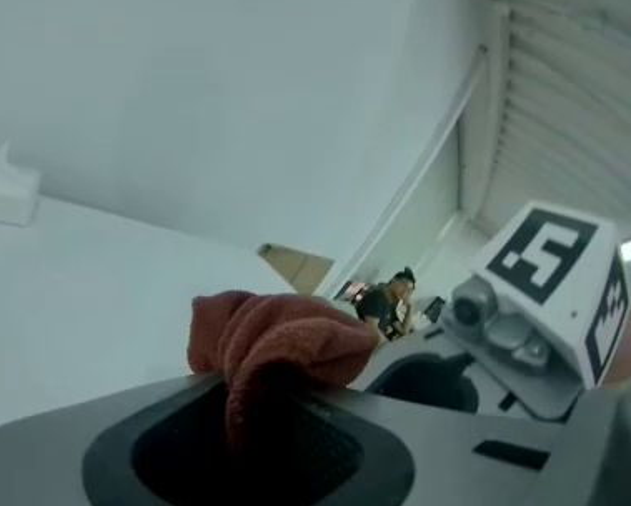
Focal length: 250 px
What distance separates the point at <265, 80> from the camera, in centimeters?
roughly 52.2 centimeters
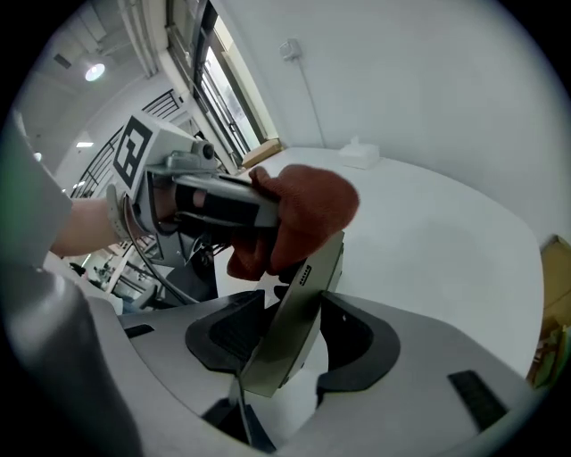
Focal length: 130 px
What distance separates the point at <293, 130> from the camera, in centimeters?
roughly 72.6 centimeters
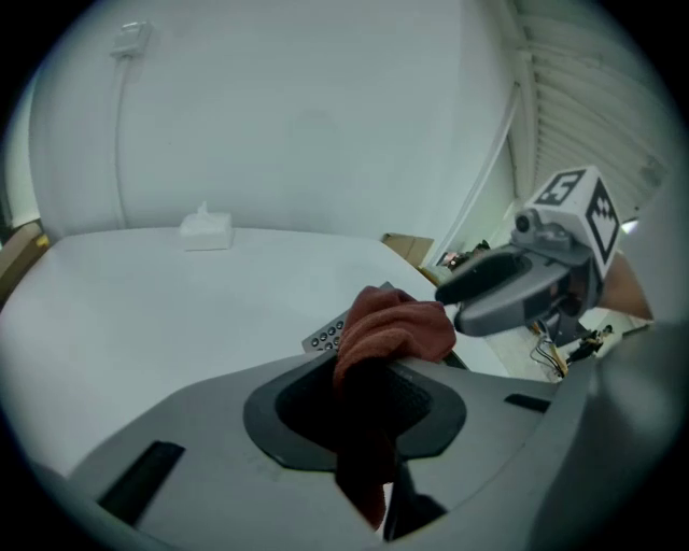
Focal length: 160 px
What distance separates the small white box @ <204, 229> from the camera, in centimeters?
roughly 25.1 centimeters
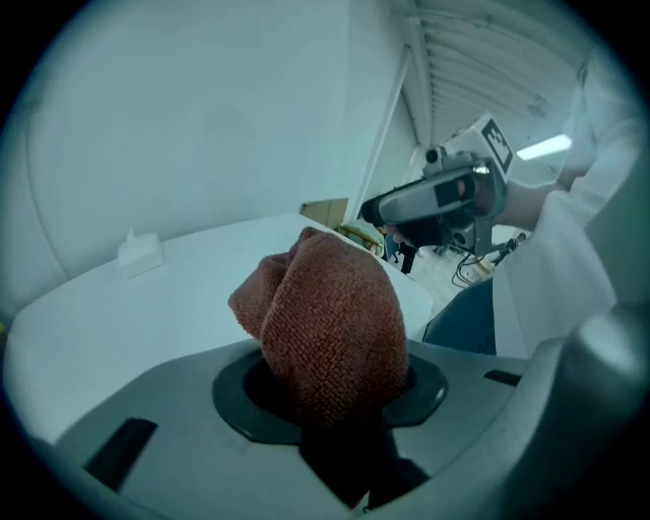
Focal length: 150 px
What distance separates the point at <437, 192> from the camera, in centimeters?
roughly 10.8 centimeters
